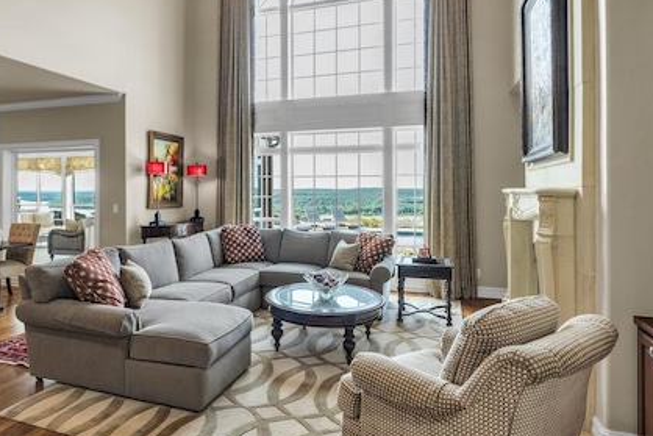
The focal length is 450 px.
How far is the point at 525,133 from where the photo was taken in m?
3.96

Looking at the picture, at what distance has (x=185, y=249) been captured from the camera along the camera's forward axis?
471cm

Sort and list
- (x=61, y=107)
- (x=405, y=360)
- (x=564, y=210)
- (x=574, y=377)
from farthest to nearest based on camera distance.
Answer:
(x=61, y=107)
(x=564, y=210)
(x=405, y=360)
(x=574, y=377)

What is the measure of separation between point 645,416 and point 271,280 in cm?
345

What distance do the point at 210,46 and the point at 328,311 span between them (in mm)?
5395

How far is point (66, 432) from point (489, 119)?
5.58 m

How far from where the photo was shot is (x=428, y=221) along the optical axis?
20.1ft

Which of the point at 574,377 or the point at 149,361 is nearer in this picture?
the point at 574,377

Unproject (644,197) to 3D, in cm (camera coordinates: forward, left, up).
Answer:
(233, -152, 10)

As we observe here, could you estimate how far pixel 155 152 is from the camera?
621cm

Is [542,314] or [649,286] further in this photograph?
[649,286]

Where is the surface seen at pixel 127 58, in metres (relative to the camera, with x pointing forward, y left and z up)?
(5.68, 2.63, 2.10)

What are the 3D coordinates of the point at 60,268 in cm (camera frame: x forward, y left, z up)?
(295, 185, -34)

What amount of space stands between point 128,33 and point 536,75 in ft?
16.2

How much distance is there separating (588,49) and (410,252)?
13.8 ft

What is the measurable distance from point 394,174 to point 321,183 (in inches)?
43.9

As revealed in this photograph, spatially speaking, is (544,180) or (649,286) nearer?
(649,286)

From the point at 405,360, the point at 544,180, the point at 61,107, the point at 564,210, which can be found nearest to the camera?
the point at 405,360

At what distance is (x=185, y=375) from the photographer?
257 centimetres

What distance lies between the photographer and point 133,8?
229 inches

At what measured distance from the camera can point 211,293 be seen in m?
4.00

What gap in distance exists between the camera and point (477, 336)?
1.65m

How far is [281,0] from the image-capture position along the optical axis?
6.88 meters
